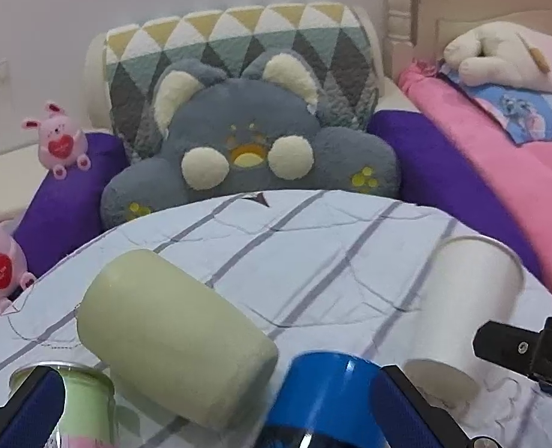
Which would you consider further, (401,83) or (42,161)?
(401,83)

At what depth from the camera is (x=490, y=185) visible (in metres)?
0.623

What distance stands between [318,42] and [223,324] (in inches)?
31.28

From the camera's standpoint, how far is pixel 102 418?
154 millimetres

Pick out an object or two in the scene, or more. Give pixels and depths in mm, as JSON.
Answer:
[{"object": "grey plush cushion", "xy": [252, 155], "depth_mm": 730}, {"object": "purple bolster", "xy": [438, 168], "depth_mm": 630}, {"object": "white paper cup", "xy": [462, 305], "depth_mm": 184}, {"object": "round striped table", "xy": [330, 240], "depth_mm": 301}, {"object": "pale green cup", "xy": [173, 348], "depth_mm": 168}]

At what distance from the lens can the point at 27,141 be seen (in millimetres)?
1010

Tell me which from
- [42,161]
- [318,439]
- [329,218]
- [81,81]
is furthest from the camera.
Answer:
[81,81]

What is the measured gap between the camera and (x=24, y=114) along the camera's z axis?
94.8cm

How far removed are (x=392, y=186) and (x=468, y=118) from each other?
1.050ft

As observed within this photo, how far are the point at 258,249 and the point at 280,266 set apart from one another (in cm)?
2.5

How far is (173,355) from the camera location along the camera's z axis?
16.7 centimetres

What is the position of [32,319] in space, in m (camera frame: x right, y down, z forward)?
(-0.193, 0.074, 0.243)

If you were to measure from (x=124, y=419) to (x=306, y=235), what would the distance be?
0.645ft

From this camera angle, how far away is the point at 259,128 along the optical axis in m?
0.722

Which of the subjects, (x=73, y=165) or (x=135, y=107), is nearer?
(x=73, y=165)

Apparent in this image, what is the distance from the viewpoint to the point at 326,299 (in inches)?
10.15

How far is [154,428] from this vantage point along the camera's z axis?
18.6cm

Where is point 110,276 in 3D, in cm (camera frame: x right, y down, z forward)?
(-8.9, 2.7, 18.5)
